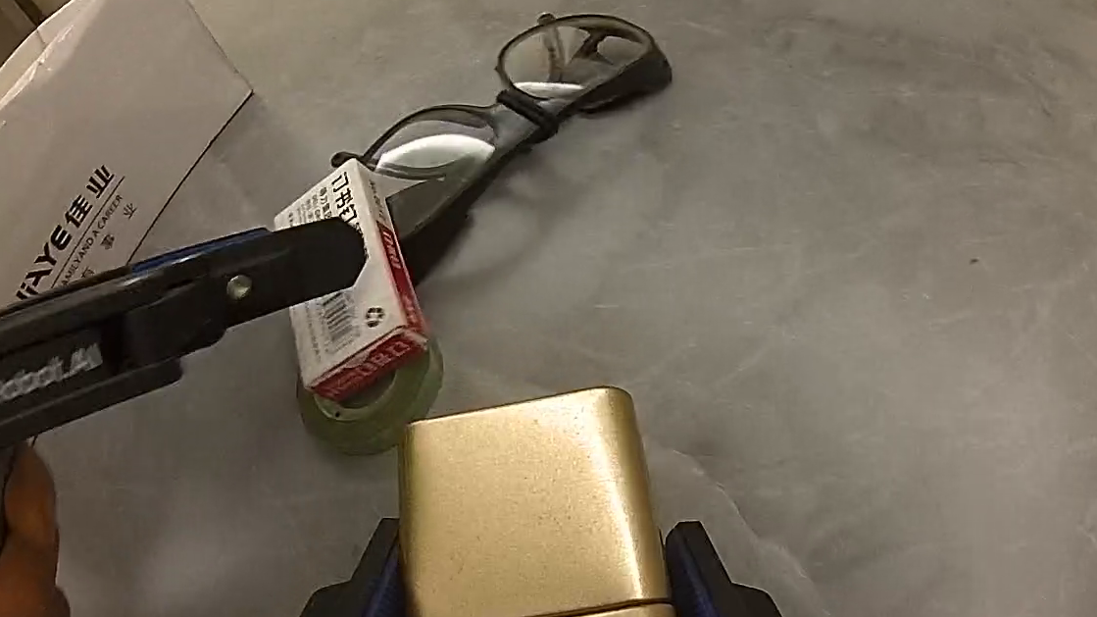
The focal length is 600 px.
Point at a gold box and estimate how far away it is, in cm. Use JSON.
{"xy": [529, 527], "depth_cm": 10.0}
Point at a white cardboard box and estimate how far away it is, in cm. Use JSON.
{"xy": [99, 126], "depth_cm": 22.4}
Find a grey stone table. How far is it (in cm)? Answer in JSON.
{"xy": [932, 300], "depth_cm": 14.5}
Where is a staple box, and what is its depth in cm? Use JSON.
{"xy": [365, 311], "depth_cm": 15.8}
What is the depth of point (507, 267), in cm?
19.0
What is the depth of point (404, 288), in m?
0.163
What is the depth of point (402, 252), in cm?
18.8
